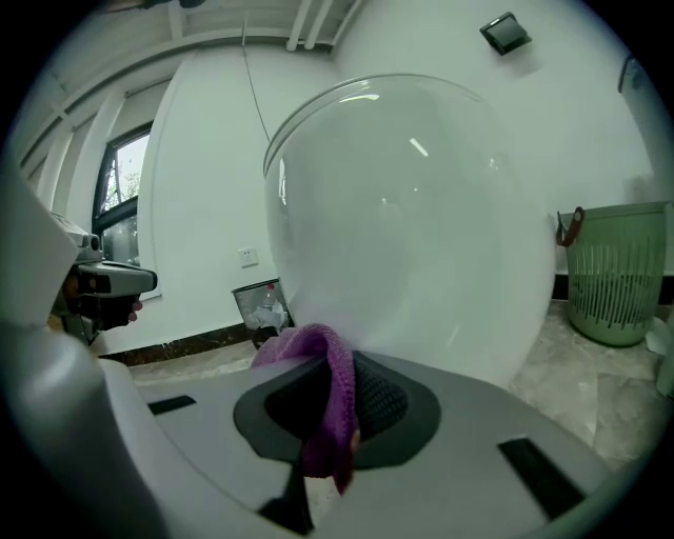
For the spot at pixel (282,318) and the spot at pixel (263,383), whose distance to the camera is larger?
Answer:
spot at pixel (282,318)
